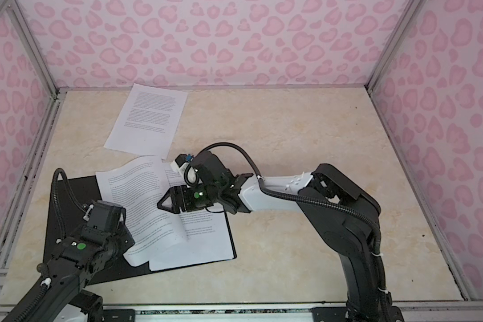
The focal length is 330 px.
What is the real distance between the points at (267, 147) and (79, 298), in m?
0.669
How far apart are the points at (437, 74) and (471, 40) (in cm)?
13.6
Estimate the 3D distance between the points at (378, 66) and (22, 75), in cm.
122.5
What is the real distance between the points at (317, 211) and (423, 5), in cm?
81.5
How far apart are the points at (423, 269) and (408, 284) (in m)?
0.062
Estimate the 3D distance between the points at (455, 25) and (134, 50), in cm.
93.2
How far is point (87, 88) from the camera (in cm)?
125.9
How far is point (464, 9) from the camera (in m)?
0.853
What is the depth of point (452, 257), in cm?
89.2
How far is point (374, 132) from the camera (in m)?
1.107
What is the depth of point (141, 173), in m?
0.980
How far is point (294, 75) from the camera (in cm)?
123.7
